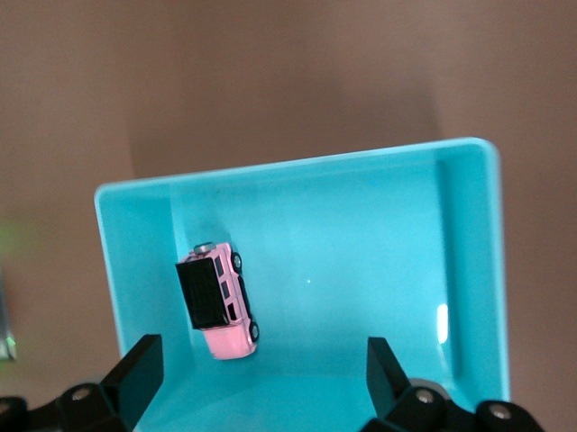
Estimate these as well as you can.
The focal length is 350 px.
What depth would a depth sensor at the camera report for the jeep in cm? 34.6
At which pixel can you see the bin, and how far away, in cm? (473, 270), 29.0 cm
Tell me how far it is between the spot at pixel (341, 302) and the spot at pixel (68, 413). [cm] 29.5
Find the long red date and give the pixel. not visible
